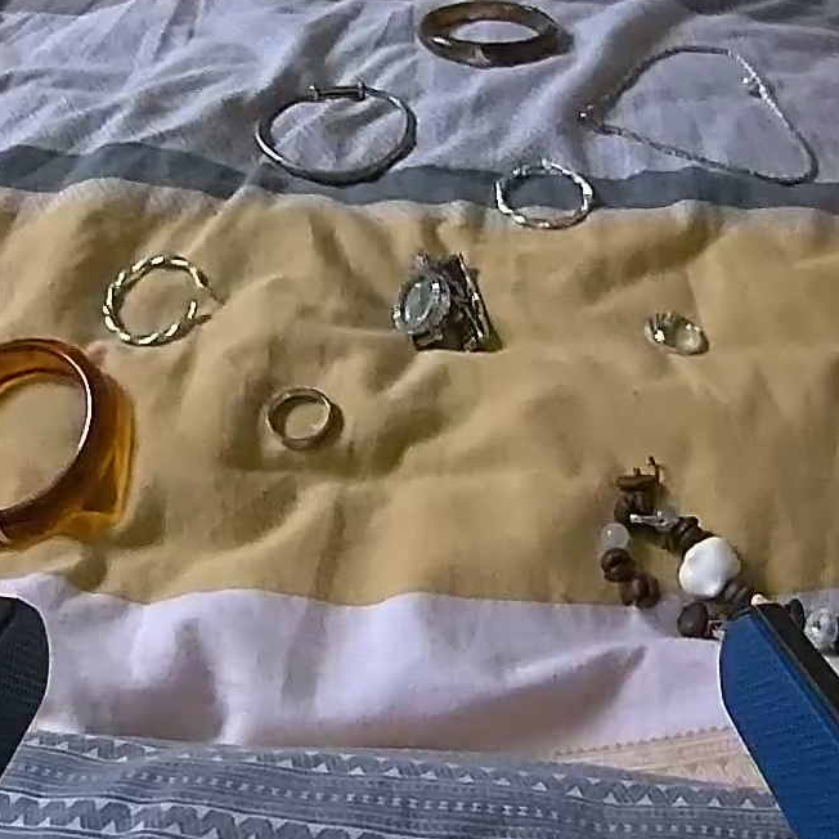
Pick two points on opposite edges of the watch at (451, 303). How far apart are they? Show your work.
Physical size ≈ 3.2 cm
Opposite edges: (395, 303), (484, 303)
Apparent size = 484 - 395 = 89 px
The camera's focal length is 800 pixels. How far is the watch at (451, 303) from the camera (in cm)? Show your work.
Depth = focal length * physical size / apparent size = 800 * 3.2 / 89 = 28.8 cm
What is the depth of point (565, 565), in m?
0.21
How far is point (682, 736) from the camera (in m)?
0.18
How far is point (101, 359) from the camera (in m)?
0.27
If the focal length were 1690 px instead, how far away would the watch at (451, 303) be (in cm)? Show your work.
Depth = focal length * physical size / apparent size = 1690 * 3.2 / 89 = 60.8 cm
